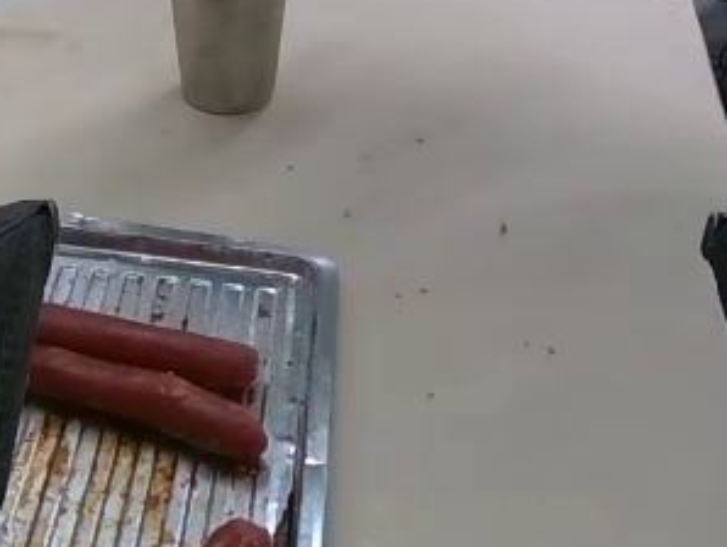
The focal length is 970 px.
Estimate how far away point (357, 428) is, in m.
0.305
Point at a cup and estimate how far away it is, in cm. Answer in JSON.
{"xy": [225, 20], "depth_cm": 42.5}
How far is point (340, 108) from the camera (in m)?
0.471
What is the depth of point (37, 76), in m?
0.483
